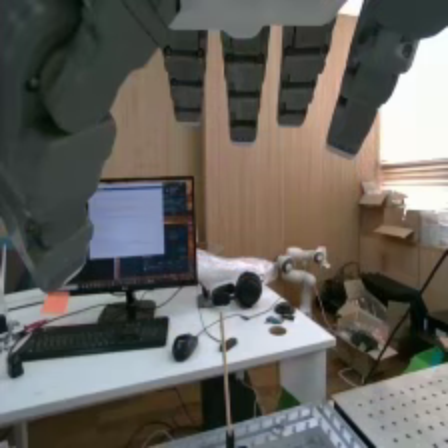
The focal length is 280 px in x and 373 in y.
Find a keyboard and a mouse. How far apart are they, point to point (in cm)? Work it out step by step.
Keyboard: at (47, 343), depth: about 83.3 cm
Mouse: at (185, 347), depth: about 76.8 cm
Offset in the image plane: about 43.4 cm
Depth offset = 83.3 - 76.8 = 6.5 cm
Total distance = sqrt(offset in the image plane^2 + depth offset^2) = sqrt(43.4^2 + 6.5^2) = 43.9 cm
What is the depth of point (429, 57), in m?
2.820
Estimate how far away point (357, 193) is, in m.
3.198
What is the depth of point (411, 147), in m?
2.940
